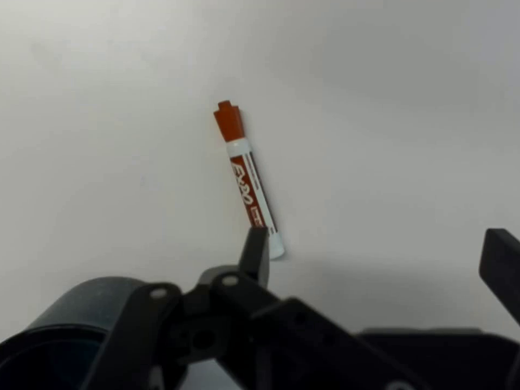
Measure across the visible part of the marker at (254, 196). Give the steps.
Real size ~ 12.4 cm
Edge pixels: (223, 101), (275, 258)
Size in pixels = sqrt((275 - 223)**2 + (258 - 101)**2) = 165 px
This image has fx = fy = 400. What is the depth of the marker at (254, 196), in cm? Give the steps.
Distance from the camera = focal length * real size / size in pixels = 400 * 12.4 / 165 = 30.1 cm
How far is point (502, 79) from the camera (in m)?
0.33
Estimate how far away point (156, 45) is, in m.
0.28
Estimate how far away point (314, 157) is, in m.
0.31
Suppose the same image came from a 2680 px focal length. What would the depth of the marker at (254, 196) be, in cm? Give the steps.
Distance from the camera = focal length * real size / size in pixels = 2680 * 12.4 / 165 = 201.4 cm
